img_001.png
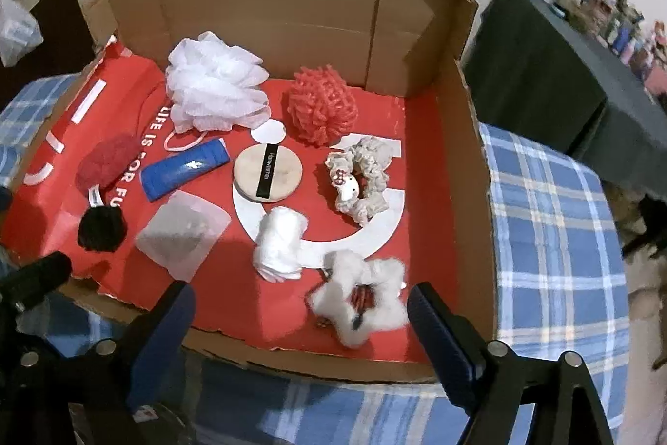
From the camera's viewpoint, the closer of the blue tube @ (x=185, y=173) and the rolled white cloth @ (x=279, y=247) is the rolled white cloth.
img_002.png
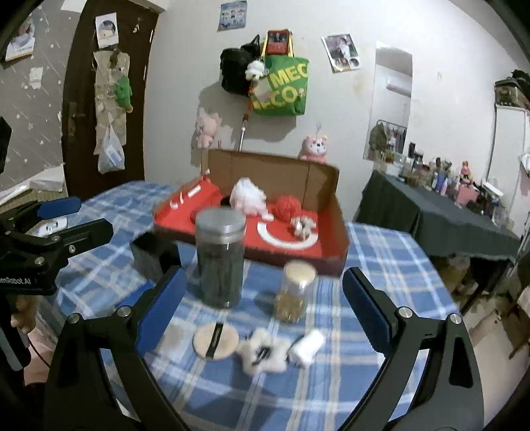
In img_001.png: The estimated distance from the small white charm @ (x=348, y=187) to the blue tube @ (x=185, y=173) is 12.7 cm.
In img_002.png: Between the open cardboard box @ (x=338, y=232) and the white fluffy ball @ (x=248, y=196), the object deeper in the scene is the white fluffy ball.
